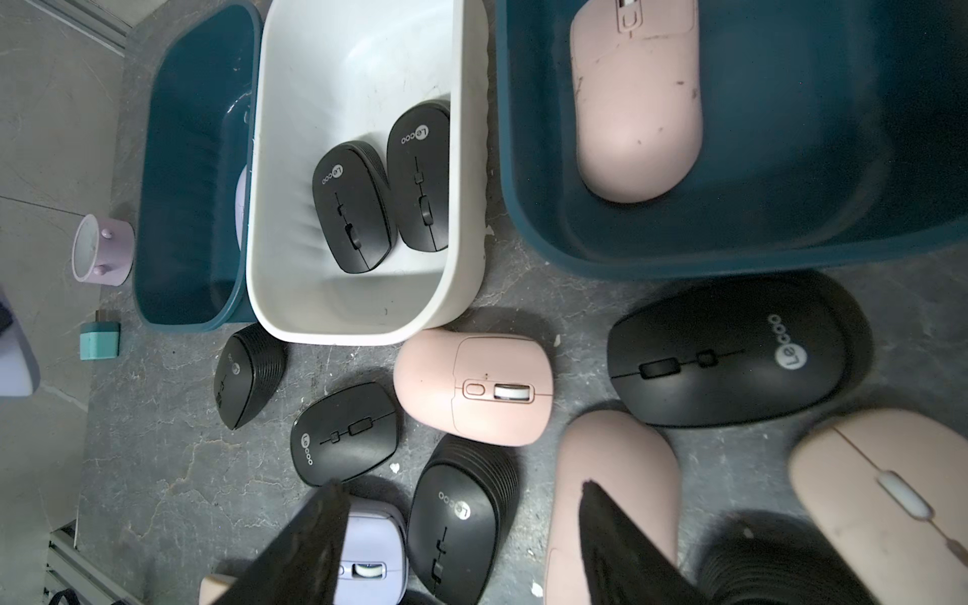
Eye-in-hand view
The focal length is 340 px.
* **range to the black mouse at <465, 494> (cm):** 18.8
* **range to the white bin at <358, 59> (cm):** 28.0
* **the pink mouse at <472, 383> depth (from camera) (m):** 0.186
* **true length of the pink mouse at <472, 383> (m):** 0.099
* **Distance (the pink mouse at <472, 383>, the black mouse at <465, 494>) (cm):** 5.8
